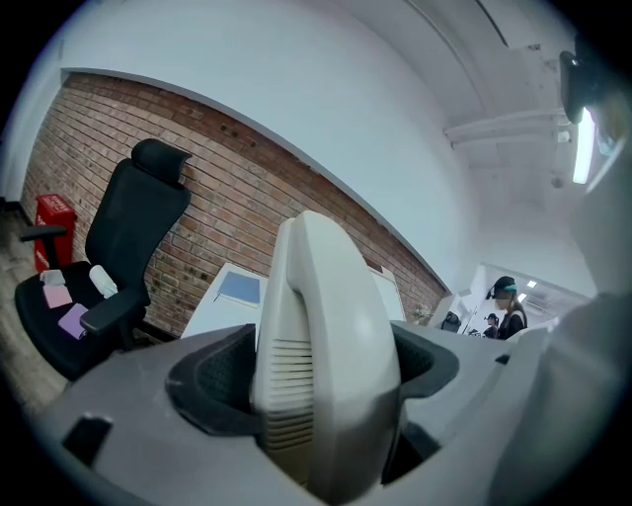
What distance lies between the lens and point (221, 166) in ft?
2.101

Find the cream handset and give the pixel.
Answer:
(327, 337)

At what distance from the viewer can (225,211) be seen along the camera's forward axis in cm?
70.3

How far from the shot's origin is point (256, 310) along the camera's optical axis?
19.34 inches

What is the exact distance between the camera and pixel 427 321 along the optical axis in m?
2.021

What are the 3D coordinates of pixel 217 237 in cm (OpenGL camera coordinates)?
(-53.7, 7.9, -71.4)

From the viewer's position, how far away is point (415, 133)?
906 millimetres

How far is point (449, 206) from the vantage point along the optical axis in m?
1.297

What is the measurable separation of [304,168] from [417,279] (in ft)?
5.378

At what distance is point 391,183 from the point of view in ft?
2.985

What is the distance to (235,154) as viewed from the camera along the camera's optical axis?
651mm

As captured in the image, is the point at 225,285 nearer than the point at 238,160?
Yes

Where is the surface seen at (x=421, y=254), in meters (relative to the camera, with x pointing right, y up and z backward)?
(0.958, -0.020, -1.225)

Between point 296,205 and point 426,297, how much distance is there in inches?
81.90

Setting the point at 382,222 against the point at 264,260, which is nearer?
the point at 264,260

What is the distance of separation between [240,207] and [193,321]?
61.0 cm

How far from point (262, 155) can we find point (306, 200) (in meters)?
0.357

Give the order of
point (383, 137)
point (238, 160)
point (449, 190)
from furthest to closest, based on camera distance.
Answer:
1. point (449, 190)
2. point (383, 137)
3. point (238, 160)
